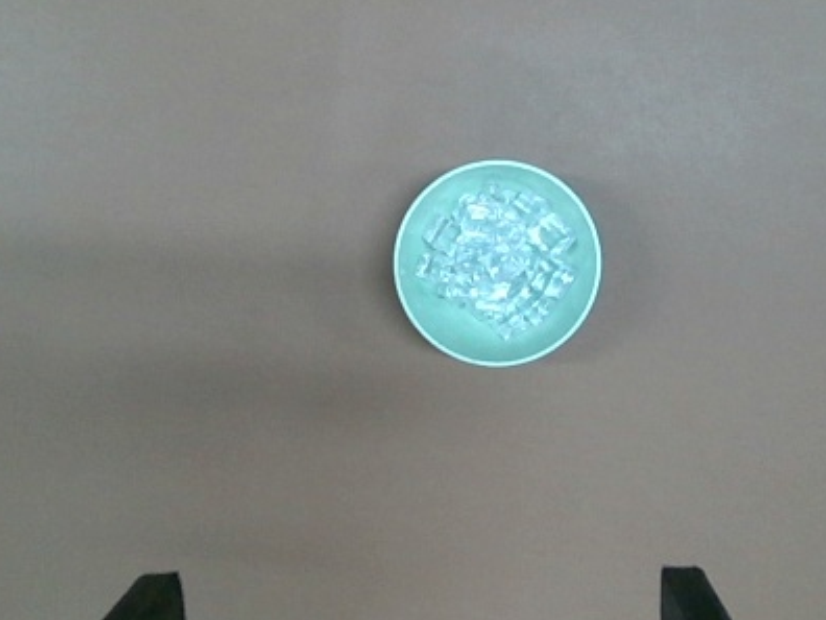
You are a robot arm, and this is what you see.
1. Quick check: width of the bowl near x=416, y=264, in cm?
14.1 cm
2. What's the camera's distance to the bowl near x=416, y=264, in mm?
555 mm
